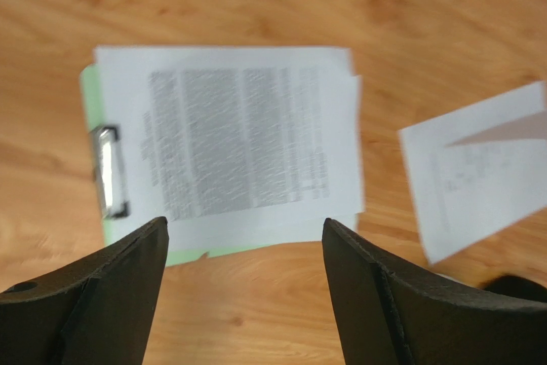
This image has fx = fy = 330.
### What's the approach-axis offset to the folder from the fingertips? I need it in inches.
7.8 inches.

### Estimate how far the clip sits to the left or right of the gripper tips. I need it in inches.
Left 5.7 inches.

### How far in front of the end effector tip, along its axis, is the clip? I need it in inches.
5.9 inches.

### By how much, and which way, is the folder off to the side of the gripper? I need it in inches.
Left 6.3 inches.

